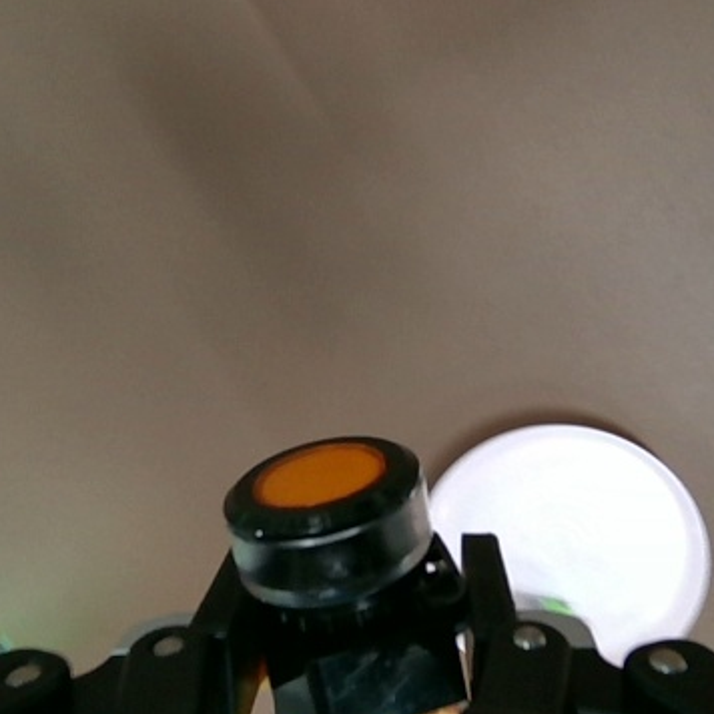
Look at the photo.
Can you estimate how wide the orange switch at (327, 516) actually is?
3 centimetres.
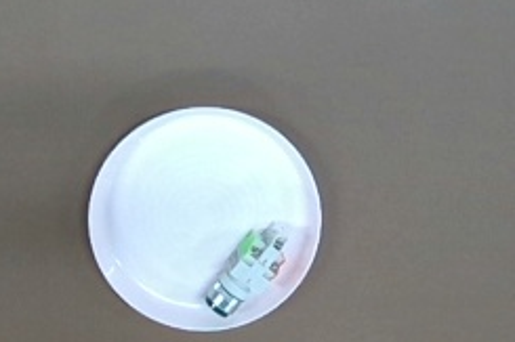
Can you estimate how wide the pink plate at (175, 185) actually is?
18 centimetres.
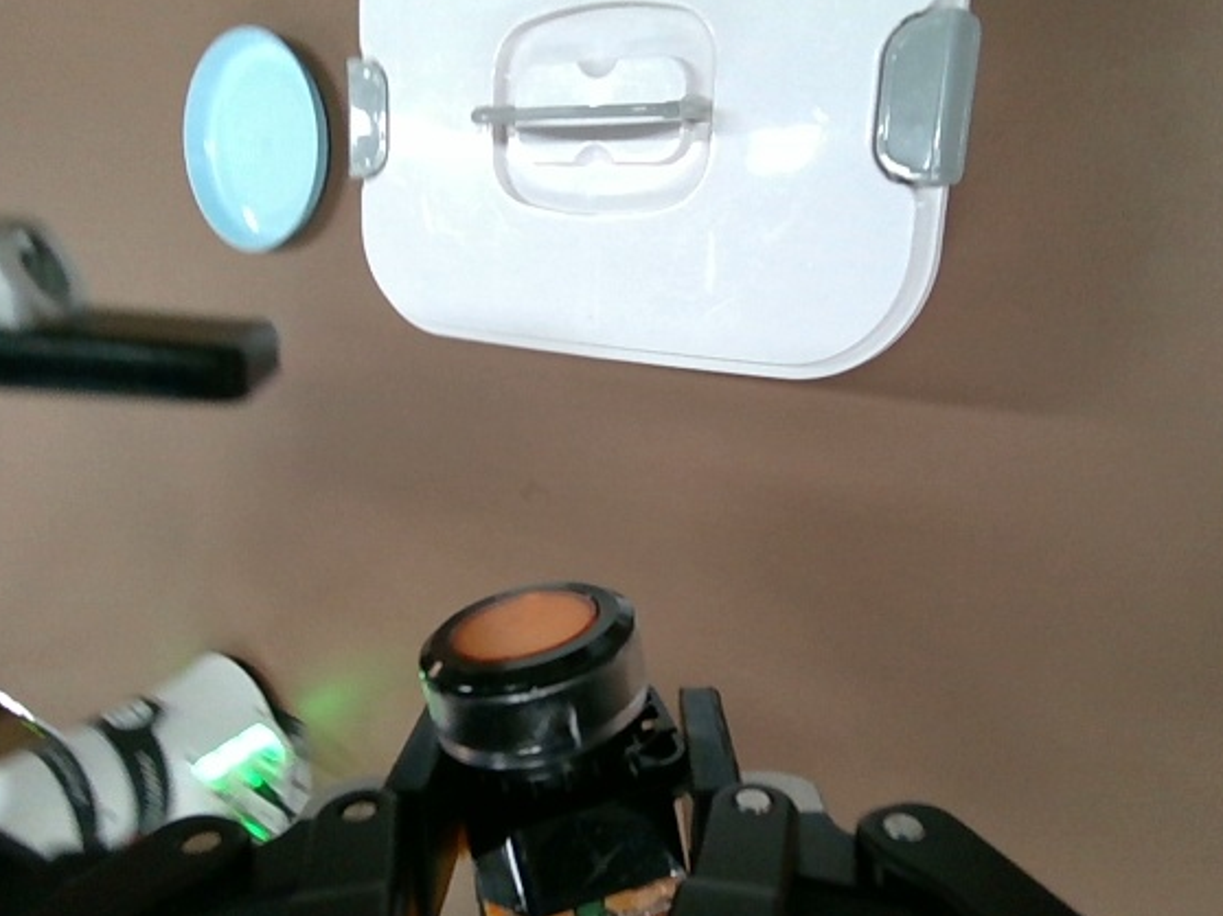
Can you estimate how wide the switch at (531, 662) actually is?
3 centimetres.
